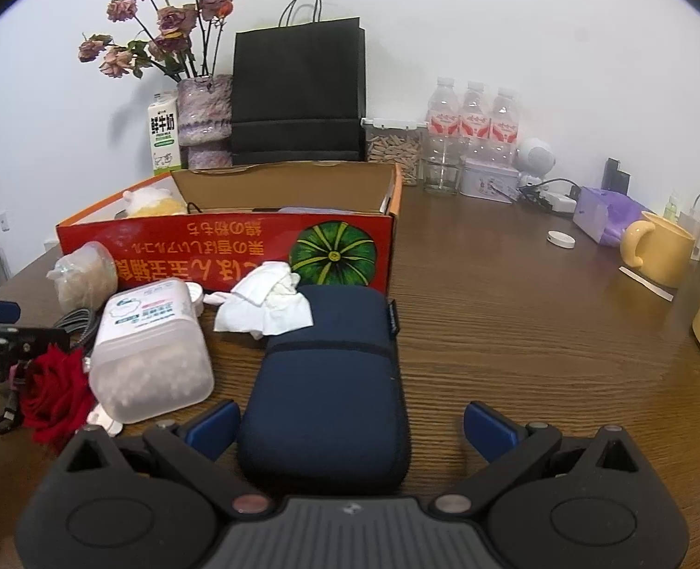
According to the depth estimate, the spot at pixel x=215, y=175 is 17.6 inches from the camera.
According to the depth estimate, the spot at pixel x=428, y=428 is 6.3 inches from the camera.
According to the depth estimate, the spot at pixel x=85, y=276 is 8.5 inches from the camera.
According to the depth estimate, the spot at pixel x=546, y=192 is 23.3 inches from the camera.
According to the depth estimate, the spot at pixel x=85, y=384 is 5.6 inches from the camera.
